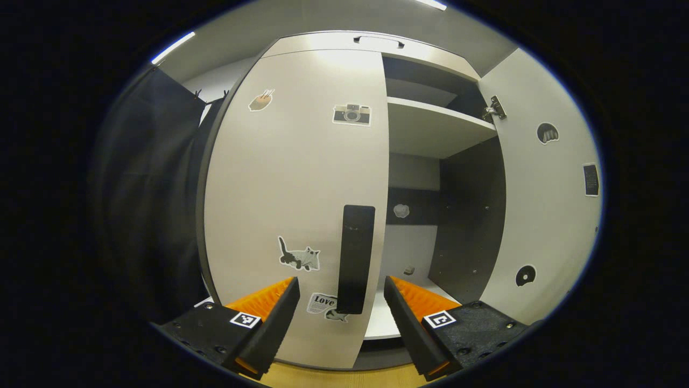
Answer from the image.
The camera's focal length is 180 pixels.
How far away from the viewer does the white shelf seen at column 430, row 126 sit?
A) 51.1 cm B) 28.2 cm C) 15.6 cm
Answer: B
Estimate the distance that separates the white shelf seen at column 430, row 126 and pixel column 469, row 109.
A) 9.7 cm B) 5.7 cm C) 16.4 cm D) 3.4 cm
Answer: C
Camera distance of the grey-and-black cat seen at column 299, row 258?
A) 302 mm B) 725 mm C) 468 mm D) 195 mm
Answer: D
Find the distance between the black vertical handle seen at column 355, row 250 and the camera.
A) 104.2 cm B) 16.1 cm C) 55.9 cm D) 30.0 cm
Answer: B
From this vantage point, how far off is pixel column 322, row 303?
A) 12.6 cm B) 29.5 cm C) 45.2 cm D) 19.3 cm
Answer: D
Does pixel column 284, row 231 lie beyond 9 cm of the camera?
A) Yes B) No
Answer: A
